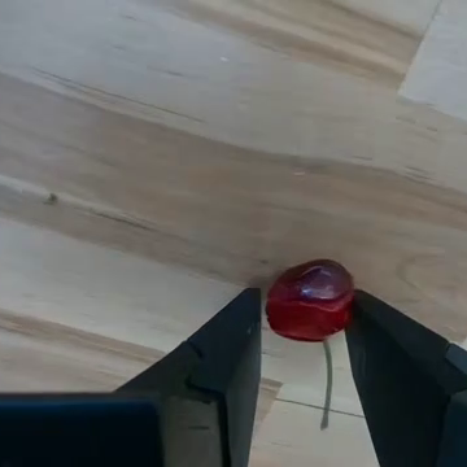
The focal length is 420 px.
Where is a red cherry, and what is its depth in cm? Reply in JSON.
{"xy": [313, 291], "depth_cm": 9.8}
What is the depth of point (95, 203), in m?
0.098
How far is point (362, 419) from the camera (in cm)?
13.7
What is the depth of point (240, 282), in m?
0.109
